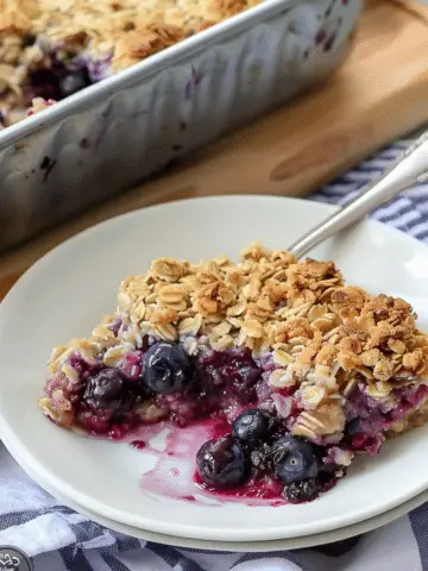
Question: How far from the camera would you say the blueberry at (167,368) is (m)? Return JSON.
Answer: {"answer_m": 0.415}

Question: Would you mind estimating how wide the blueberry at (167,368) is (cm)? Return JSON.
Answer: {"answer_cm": 1.4}

